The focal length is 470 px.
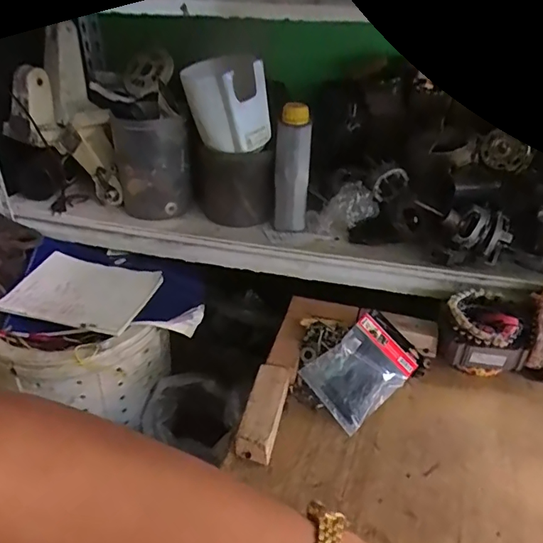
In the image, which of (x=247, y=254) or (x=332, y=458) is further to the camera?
(x=247, y=254)

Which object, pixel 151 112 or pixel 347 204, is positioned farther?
pixel 151 112

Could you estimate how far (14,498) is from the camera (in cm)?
21.5

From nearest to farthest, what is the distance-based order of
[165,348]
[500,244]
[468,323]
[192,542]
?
[192,542]
[468,323]
[500,244]
[165,348]

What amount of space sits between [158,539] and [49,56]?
93.4cm

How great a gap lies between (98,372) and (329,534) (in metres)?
0.504

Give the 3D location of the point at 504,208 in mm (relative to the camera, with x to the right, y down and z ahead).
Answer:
(365, -99, 740)

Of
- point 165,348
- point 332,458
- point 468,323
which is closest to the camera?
point 332,458

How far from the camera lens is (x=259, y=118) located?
0.745 meters

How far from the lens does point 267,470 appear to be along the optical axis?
21.15 inches

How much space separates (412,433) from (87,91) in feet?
2.984

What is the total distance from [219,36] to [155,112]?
0.869 feet

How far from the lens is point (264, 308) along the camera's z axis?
0.886 meters

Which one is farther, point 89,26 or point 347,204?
point 89,26

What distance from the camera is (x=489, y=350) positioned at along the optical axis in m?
0.625

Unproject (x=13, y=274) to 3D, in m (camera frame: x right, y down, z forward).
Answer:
(-0.422, 0.005, 0.772)

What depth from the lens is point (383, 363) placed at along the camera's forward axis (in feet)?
2.117

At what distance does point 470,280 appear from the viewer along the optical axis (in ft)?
2.280

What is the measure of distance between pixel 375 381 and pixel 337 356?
0.196 feet

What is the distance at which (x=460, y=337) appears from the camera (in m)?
0.636

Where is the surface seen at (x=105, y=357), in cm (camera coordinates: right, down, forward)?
(-23.4, 12.2, 66.4)

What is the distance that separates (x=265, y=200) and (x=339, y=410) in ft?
1.318

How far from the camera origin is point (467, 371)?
0.660 metres
